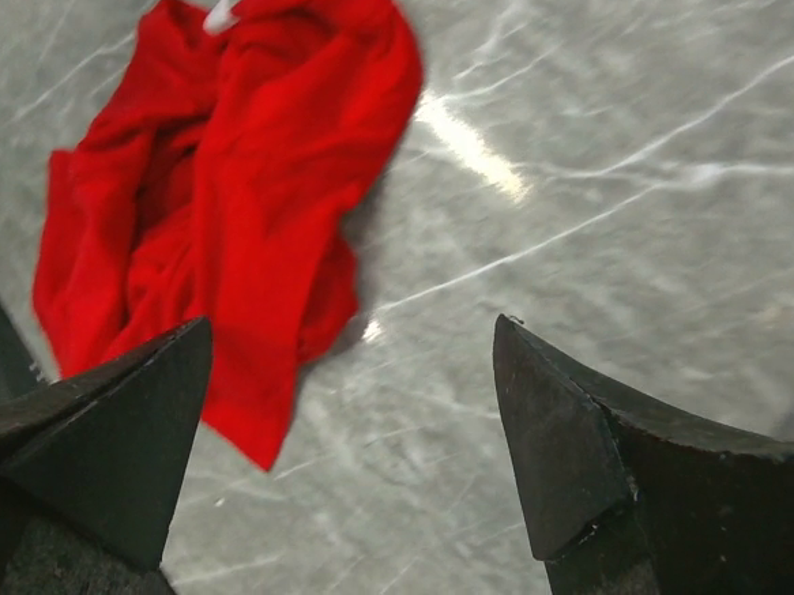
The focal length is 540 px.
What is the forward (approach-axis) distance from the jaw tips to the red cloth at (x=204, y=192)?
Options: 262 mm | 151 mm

151 mm

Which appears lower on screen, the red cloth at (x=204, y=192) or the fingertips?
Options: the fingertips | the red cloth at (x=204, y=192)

the fingertips

